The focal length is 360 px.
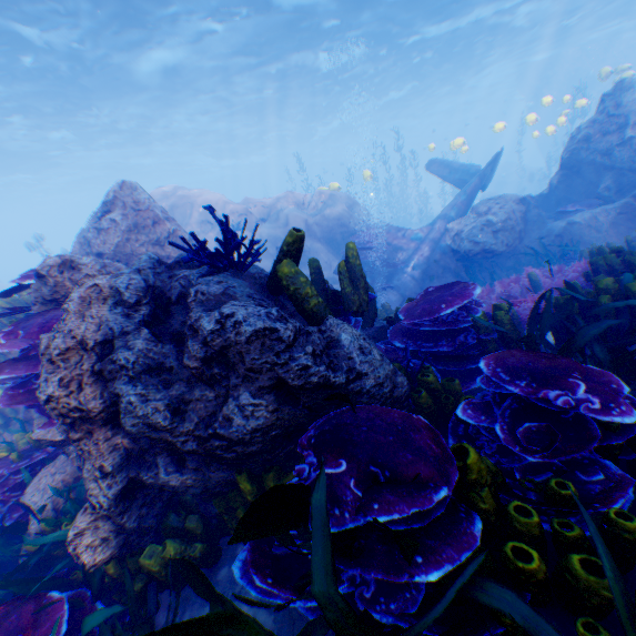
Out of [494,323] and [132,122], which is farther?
[132,122]

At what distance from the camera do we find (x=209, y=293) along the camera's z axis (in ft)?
8.31

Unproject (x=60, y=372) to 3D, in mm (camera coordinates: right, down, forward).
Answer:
(-1800, 381, 2564)

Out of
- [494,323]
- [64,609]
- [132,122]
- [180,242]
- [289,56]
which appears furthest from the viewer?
[132,122]

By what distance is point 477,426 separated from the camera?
242 cm

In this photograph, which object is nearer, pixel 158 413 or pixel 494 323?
pixel 158 413

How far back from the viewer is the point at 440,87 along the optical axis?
37706mm

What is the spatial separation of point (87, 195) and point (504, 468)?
3043 inches

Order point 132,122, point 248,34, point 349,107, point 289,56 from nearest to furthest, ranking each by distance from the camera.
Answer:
1. point 248,34
2. point 289,56
3. point 132,122
4. point 349,107

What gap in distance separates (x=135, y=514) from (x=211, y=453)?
105 cm

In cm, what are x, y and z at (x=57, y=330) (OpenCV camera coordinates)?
(-202, 9, 284)

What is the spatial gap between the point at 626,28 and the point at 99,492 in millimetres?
48111

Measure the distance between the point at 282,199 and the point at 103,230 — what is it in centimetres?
975

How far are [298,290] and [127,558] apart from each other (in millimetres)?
2664

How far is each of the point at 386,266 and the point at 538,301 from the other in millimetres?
8615

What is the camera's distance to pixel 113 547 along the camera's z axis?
113 inches

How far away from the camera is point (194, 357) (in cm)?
244

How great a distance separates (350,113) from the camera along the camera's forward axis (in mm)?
41677

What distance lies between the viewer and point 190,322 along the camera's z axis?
251 cm

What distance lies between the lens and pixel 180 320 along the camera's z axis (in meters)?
2.81

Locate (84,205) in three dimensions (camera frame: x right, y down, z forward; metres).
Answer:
(-48.61, -23.45, 76.46)

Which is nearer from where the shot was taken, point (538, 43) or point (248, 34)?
point (248, 34)

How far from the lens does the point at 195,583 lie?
1791 millimetres
